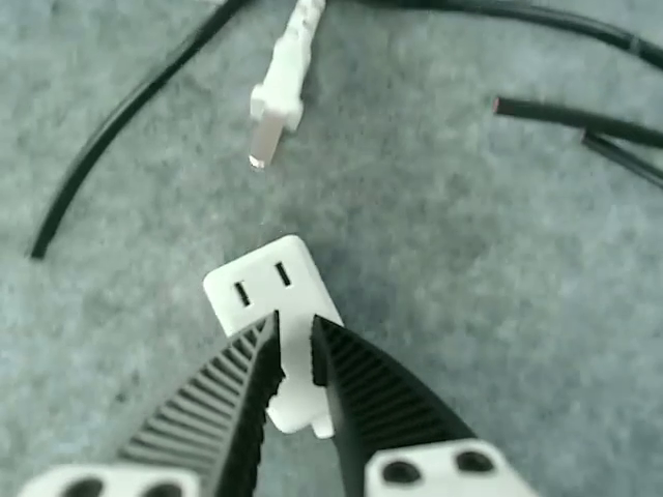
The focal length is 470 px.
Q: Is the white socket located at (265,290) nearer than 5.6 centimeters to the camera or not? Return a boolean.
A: false
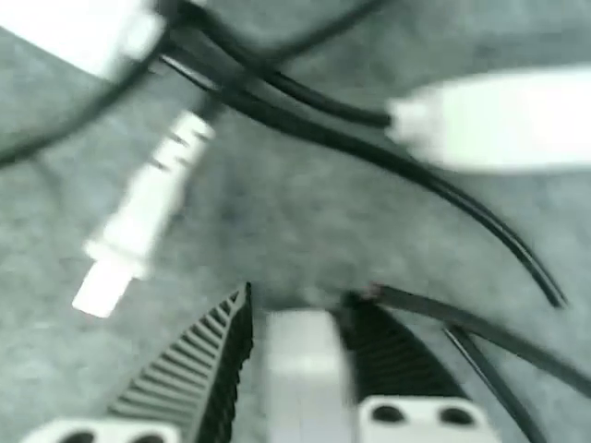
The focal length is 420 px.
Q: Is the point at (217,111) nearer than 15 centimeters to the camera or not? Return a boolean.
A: true
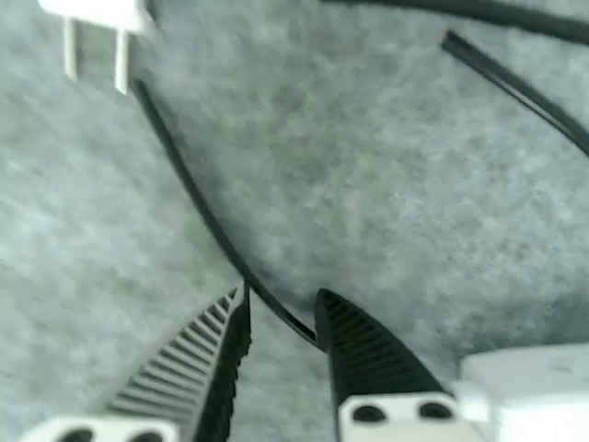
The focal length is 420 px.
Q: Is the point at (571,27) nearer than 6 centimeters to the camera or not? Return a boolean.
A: false
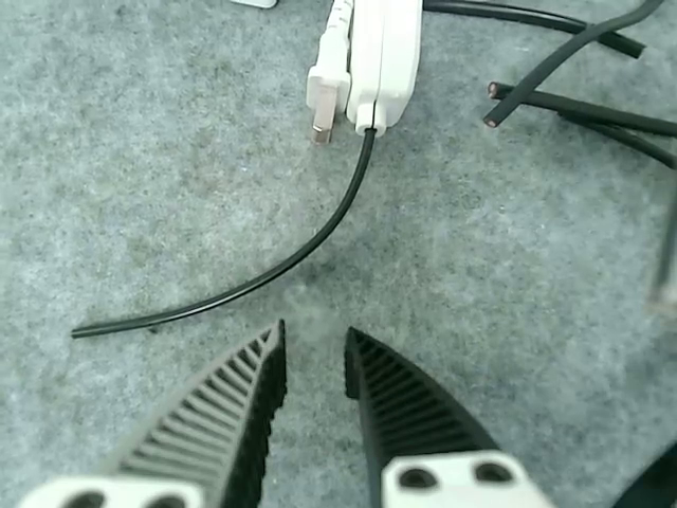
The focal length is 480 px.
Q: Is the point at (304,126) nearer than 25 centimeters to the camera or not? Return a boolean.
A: true
